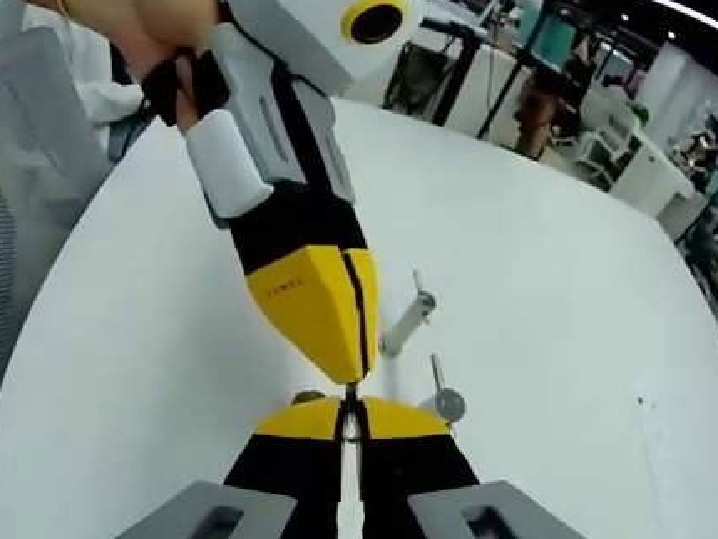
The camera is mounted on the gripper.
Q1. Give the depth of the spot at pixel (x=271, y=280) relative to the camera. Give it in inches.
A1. 4.0 in

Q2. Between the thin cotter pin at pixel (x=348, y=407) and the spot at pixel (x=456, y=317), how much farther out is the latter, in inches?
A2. 7.1 in

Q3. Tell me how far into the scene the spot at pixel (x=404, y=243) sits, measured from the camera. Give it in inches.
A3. 13.1 in

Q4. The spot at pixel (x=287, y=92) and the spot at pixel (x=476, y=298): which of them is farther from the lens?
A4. The spot at pixel (x=476, y=298)

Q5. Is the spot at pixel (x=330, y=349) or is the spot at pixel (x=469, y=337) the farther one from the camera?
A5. The spot at pixel (x=469, y=337)

